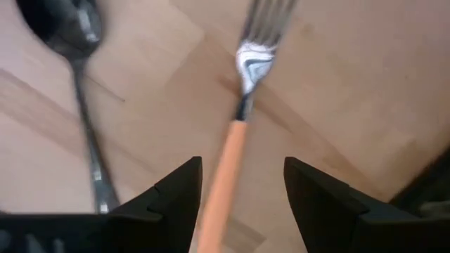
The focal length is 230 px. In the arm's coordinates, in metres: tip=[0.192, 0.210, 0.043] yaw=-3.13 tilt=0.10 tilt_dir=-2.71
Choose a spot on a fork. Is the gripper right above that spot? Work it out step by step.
Fork: pixel (252, 65)
Going straight down, the gripper lands at: (234, 133)
Gap right in the image ≈ 0.011 m
Gap up in the image ≈ 0.044 m
Image right, in the arm's axes = (cos(yaw), sin(yaw)) = (cos(-3.13), sin(-3.13)) = (-1.000, -0.012)
Image up, in the arm's axes = (-sin(yaw), cos(yaw)) = (0.012, -1.000)
Move = gap right × image right + gap up × image up = 0.011 × (-1.000, -0.012) + 0.044 × (0.012, -1.000) = (-0.010, -0.044) m
Target = tip + move = (0.192, 0.210) + (-0.010, -0.044) = (0.182, 0.166) m
Distance to move = √((-0.010)² + (-0.044)²) = 0.045 m
Lined up (within 0.02 m)? 0.045 ≥ 0.02, so no
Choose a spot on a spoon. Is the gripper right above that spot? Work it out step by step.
Spoon: pixel (80, 83)
Going straight down, the gripper lands at: (234, 133)
Gap right in the image ≈ -0.094 m
Gap up in the image ≈ 0.033 m
Image right, in the arm's axes = (cos(yaw), sin(yaw)) = (cos(-3.13), sin(-3.13)) = (-1.000, -0.012)
Image up, in the arm's axes = (-sin(yaw), cos(yaw)) = (0.012, -1.000)
Move = gap right × image right + gap up × image up = -0.094 × (-1.000, -0.012) + 0.033 × (0.012, -1.000) = (0.094, -0.032) m
Target = tip + move = (0.192, 0.210) + (0.094, -0.032) = (0.286, 0.178) m
Distance to move = √(0.094² + (-0.032)²) = 0.099 m
Lined up (within 0.02 m)? 0.099 ≥ 0.02, so no
